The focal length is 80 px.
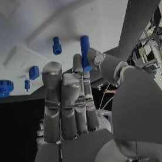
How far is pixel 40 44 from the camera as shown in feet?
0.388

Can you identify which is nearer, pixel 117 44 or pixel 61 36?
pixel 61 36

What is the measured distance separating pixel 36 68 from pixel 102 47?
0.166 metres

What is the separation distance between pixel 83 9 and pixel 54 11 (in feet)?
0.120

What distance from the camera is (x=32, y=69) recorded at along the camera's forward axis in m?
0.159

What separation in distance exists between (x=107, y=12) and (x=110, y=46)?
0.374ft

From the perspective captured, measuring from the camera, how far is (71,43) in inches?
5.72

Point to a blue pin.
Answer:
(85, 51)

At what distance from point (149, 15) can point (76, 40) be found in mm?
170

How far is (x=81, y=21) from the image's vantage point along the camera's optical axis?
10.6 cm

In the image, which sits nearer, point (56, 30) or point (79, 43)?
point (56, 30)

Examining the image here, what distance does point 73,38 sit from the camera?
13.6 centimetres

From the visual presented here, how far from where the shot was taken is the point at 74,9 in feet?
0.281

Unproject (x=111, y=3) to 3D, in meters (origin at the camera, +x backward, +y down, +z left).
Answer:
(-0.088, -0.091, -0.039)

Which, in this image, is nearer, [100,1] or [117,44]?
[100,1]

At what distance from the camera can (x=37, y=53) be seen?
0.136 meters

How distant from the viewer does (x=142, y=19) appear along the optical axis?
4.73 inches

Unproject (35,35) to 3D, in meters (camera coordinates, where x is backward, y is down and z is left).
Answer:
(-0.102, -0.052, 0.069)
